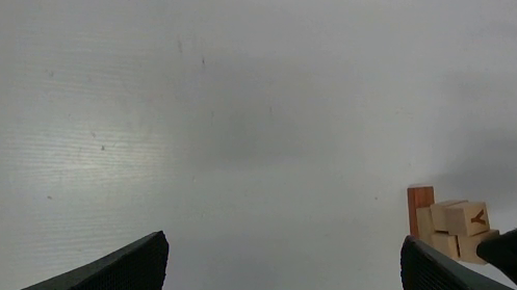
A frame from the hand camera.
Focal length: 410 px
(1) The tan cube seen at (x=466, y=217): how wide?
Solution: Just about 4 cm.
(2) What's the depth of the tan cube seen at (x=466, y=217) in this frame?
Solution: 41 cm.
